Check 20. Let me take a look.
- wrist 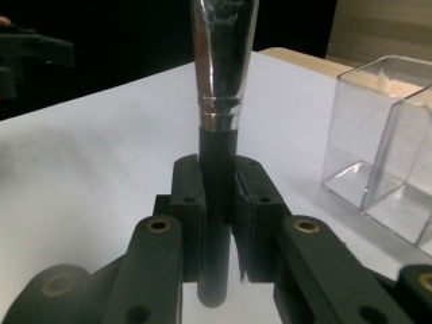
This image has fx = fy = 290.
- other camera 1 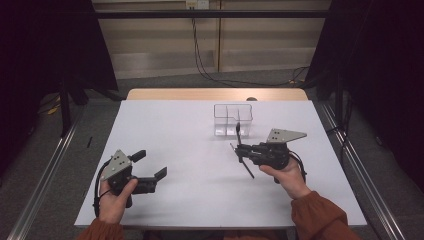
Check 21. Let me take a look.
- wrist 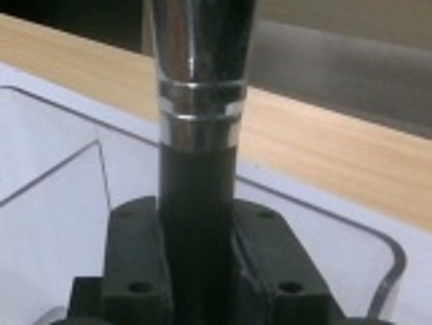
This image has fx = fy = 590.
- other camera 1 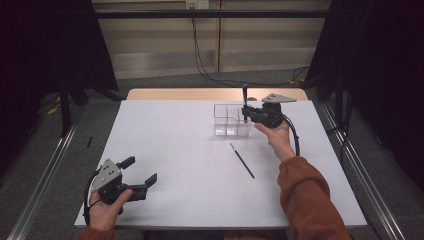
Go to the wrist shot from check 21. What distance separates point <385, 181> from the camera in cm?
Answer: 33.1 cm
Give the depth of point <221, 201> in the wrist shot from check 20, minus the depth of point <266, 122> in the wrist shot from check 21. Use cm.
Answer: -29.4 cm
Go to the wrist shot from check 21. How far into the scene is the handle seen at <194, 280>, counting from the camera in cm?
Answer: 9.1 cm
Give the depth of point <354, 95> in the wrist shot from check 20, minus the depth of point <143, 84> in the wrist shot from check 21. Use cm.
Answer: -22.7 cm
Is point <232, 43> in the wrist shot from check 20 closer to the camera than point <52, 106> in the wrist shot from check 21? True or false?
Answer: True
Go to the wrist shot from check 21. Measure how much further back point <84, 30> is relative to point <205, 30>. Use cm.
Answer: 109.6 cm
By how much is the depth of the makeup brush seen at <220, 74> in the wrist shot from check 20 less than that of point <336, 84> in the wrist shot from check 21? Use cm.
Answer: 159.4 cm
